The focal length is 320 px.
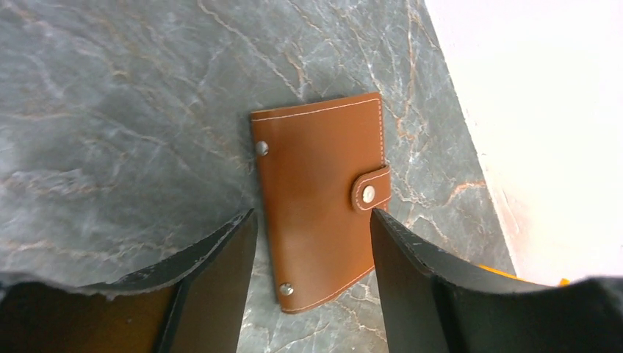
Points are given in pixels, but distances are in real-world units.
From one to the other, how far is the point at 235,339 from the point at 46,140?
0.09 m

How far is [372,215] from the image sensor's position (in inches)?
5.49

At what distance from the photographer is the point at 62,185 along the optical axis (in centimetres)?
10.3

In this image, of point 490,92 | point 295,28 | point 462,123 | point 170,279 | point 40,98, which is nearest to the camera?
point 170,279

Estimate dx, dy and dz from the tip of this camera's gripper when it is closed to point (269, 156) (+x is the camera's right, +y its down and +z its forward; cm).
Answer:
(-1.9, -2.8, -0.9)

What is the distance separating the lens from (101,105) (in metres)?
0.11

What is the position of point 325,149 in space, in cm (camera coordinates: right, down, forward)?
(0.4, -1.4, 15.2)

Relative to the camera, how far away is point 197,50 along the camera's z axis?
0.12 m

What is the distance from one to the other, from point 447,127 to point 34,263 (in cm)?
26.0

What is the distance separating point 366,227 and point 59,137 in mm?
141

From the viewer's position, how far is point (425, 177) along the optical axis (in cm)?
24.6

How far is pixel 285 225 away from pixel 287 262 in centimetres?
1.9

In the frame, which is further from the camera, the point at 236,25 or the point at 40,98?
the point at 236,25

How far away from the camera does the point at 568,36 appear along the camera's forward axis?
0.610 feet

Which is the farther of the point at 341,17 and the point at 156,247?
the point at 341,17

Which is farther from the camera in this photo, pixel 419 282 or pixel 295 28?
pixel 295 28

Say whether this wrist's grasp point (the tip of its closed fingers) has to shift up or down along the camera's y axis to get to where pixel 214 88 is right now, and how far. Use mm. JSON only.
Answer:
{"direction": "up", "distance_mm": 55}

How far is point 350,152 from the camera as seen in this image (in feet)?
0.53

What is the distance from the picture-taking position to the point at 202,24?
124mm

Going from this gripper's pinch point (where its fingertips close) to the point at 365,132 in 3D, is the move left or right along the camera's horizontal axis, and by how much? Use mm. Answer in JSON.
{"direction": "right", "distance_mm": 28}

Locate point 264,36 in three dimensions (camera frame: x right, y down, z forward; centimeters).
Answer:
(-2.4, -6.3, 14.1)

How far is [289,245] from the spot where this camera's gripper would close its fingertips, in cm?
1.8

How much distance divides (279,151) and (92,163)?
0.07 meters

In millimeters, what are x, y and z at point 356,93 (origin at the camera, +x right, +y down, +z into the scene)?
(23, -49, 184)

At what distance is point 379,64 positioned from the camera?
0.635 ft

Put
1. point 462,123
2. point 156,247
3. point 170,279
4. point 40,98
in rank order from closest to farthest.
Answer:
point 170,279
point 40,98
point 156,247
point 462,123

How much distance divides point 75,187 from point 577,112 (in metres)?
0.29
